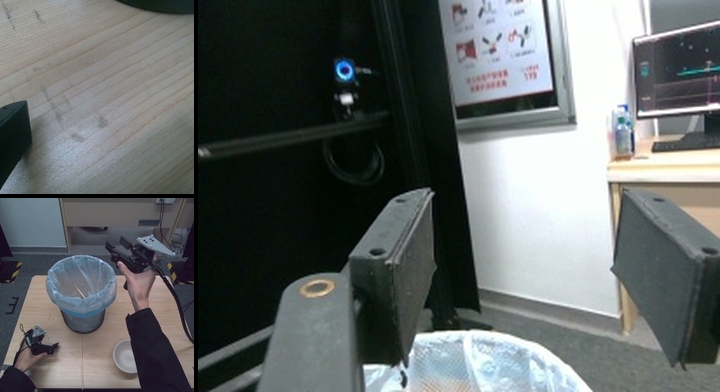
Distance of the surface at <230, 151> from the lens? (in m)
It's about 1.14 meters away.
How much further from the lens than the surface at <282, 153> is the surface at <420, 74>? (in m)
The surface at <420, 74> is 0.21 meters farther back.
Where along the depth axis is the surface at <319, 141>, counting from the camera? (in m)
Close to 1.39 meters.
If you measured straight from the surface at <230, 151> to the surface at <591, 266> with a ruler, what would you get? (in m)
It comes to 1.35 meters.
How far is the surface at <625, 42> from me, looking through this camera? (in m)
The surface at <625, 42> sits about 1.51 meters away.
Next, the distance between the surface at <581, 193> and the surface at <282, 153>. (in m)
1.09 meters
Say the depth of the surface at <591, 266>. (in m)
Roughly 1.56 meters from the viewpoint.
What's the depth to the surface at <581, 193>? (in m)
I'd estimate 1.48 meters.
